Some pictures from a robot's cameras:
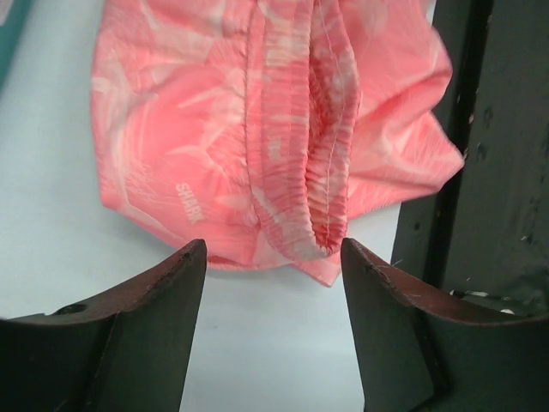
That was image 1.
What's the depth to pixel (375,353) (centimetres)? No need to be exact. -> approximately 10 centimeters
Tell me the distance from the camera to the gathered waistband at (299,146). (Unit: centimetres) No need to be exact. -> approximately 19 centimeters
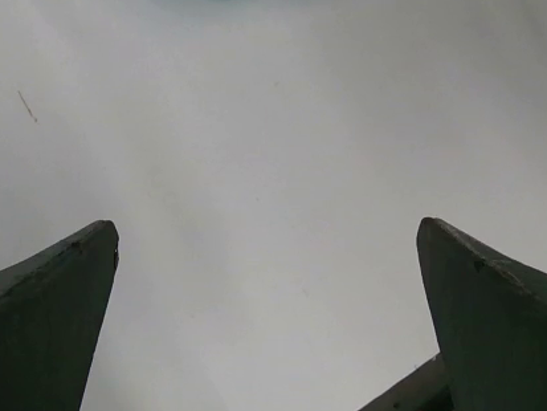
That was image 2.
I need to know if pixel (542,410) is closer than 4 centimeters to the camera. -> no
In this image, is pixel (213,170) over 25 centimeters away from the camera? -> yes
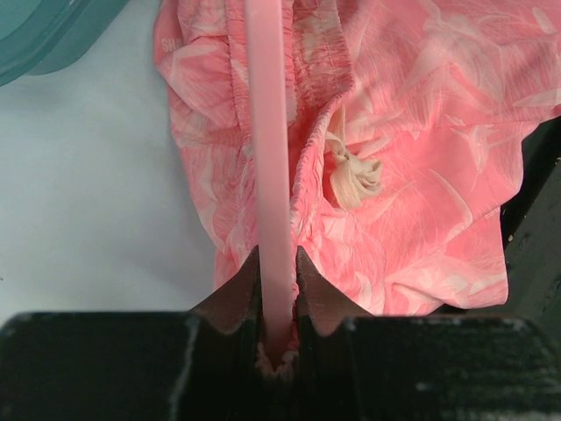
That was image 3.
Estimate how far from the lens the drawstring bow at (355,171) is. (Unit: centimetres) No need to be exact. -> approximately 22 centimeters
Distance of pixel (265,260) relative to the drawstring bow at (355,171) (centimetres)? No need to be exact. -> approximately 15 centimeters
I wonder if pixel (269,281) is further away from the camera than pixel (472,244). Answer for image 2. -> yes
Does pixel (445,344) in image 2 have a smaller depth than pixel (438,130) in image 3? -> yes
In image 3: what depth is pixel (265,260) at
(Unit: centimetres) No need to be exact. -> approximately 8 centimeters
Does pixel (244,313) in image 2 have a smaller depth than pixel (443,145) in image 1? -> no
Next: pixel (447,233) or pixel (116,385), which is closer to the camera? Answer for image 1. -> pixel (116,385)
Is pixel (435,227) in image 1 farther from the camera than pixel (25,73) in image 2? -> no
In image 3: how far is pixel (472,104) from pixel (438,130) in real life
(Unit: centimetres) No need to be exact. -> approximately 3 centimeters
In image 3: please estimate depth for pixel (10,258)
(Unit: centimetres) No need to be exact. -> approximately 25 centimeters
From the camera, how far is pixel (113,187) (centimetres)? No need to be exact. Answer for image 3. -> approximately 26 centimeters
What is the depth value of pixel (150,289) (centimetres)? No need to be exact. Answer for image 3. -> approximately 26 centimeters
